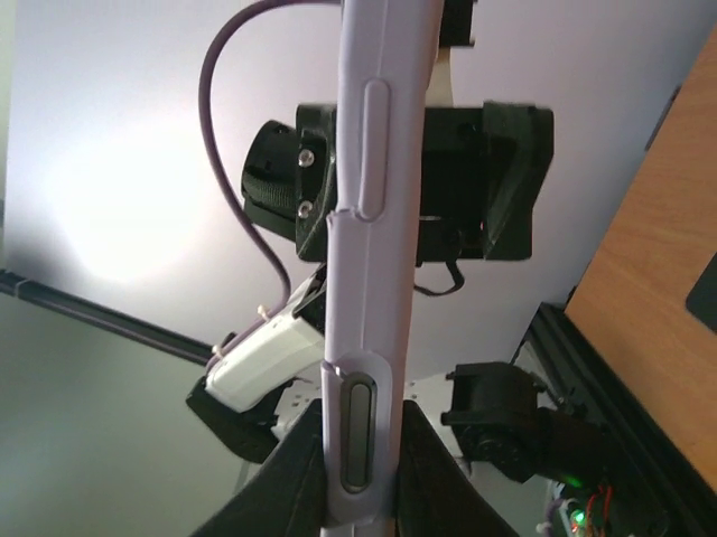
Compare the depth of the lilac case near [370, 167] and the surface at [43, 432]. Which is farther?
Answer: The surface at [43, 432] is the farther one.
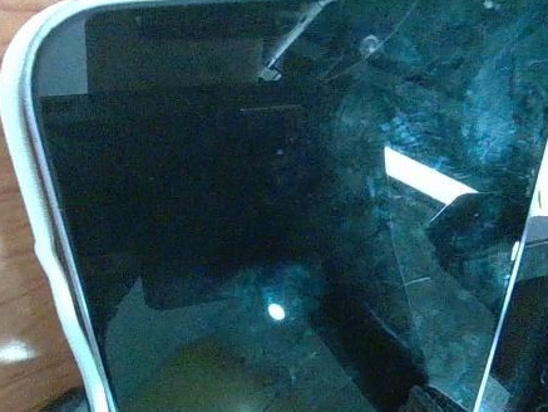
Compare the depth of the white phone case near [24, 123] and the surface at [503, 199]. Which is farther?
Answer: The surface at [503, 199] is the farther one.
